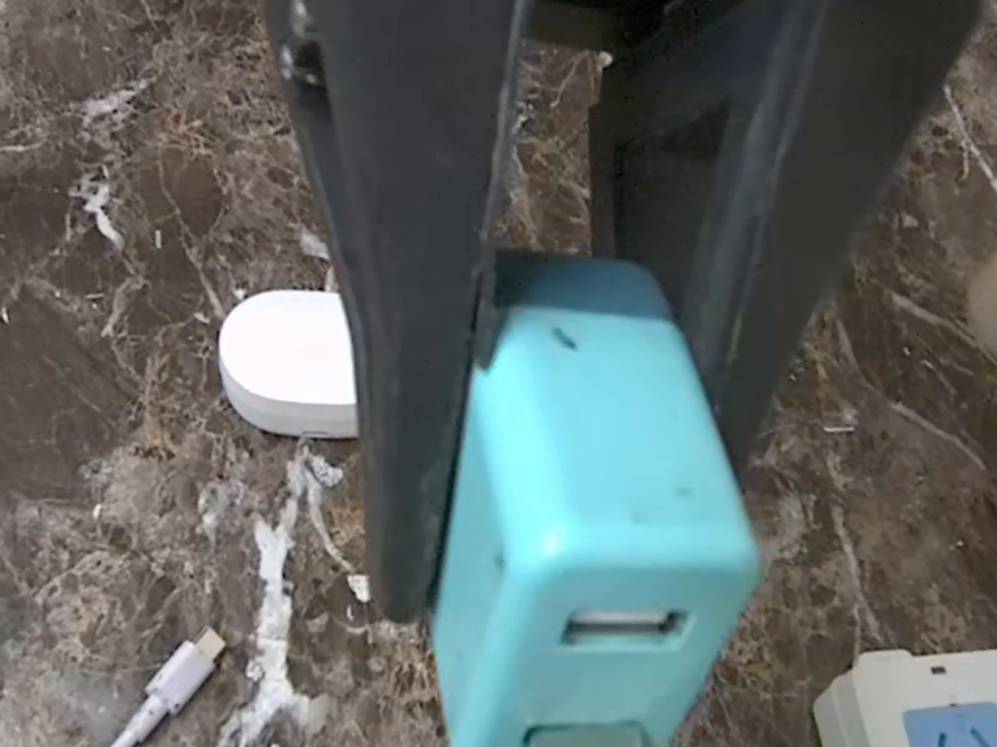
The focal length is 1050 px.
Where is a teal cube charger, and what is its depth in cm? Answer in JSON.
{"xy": [600, 562], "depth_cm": 9.4}
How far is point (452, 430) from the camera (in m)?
0.112
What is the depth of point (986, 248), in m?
0.463
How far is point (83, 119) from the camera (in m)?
0.376
